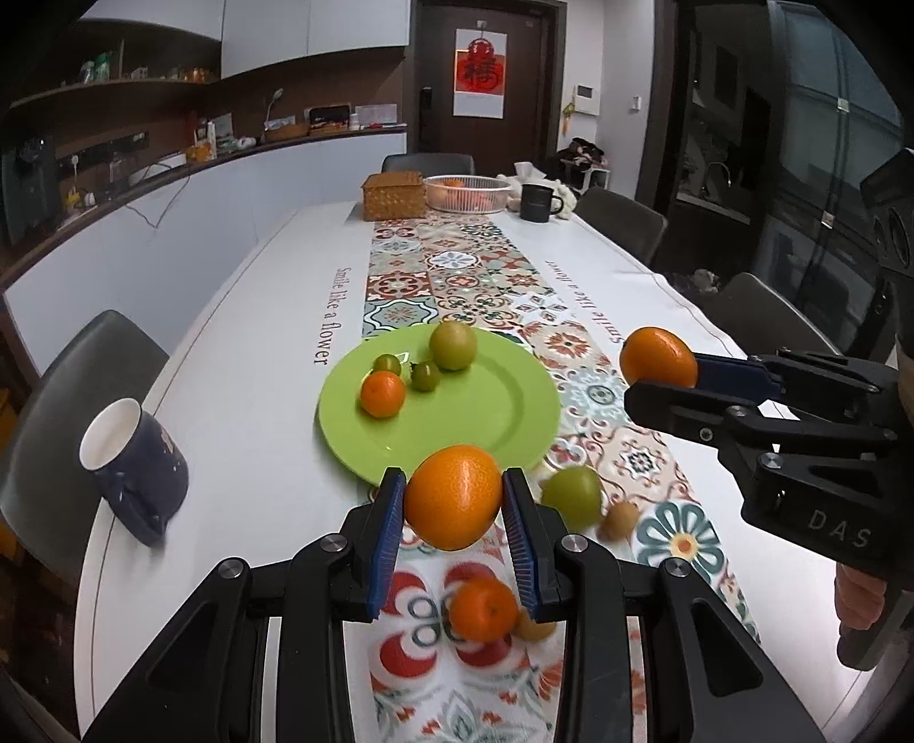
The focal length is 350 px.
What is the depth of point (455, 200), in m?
0.835
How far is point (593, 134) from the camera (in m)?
1.737
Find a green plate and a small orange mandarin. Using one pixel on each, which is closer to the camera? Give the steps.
Green plate: pixel (500, 406), depth: about 32.6 cm
Small orange mandarin: pixel (652, 354), depth: about 11.7 cm
Depths: 11.7 < 32.6
Answer: small orange mandarin
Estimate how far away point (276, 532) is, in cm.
22.6
